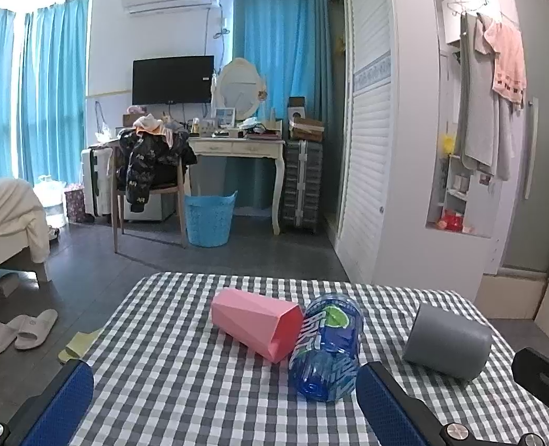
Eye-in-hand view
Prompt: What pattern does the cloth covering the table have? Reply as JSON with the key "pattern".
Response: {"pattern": "checked"}

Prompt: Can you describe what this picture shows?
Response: A pink faceted cup, a blue plastic bottle and a grey cup lie on a table with a checked cloth, in a room with a desk, a mirror, blue curtains and hanging clothes.

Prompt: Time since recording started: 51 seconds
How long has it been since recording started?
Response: It has been 51 seconds since recording started.

Prompt: what depth is the grey cup at column 447, row 340 at
(Unit: metres) Round it.
Response: 0.3m

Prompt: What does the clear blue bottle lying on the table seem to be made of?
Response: Clear plastic

